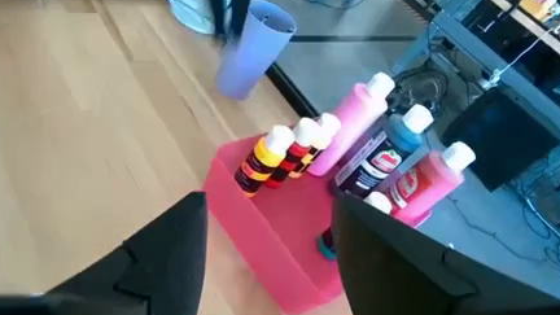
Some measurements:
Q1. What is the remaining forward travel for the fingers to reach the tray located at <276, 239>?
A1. 24.0 centimeters.

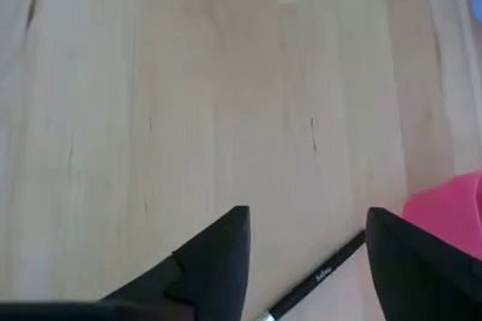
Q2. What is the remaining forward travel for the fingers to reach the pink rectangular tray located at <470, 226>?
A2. 8.7 centimeters.

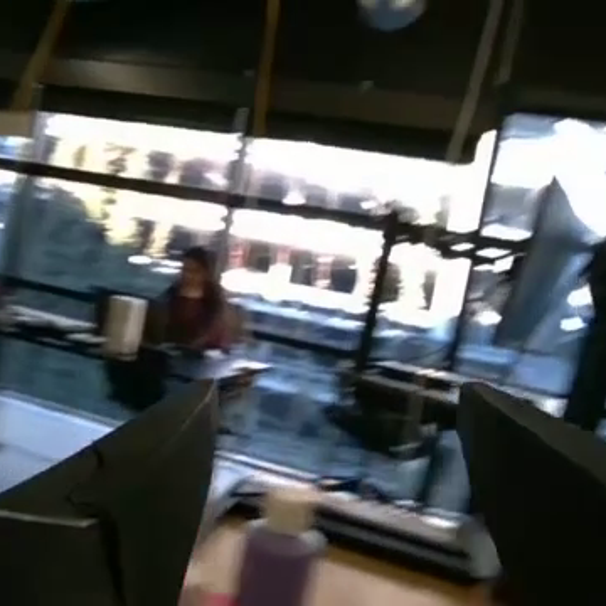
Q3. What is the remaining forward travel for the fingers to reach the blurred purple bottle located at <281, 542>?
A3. 16.6 centimeters.

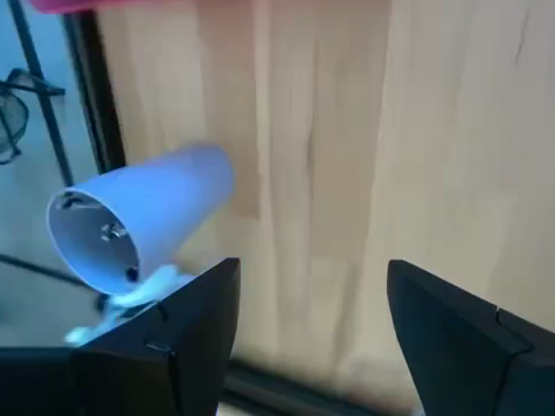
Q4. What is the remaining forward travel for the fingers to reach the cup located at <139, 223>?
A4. 10.6 centimeters.

